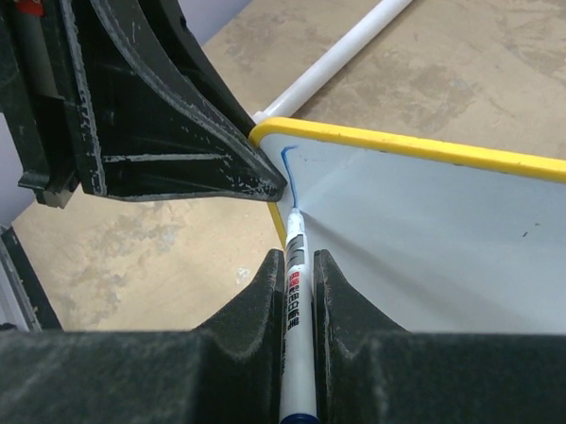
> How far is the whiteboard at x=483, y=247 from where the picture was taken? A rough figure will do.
16 cm
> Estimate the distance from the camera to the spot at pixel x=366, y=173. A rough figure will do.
16 cm
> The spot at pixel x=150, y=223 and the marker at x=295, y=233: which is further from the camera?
the spot at pixel x=150, y=223
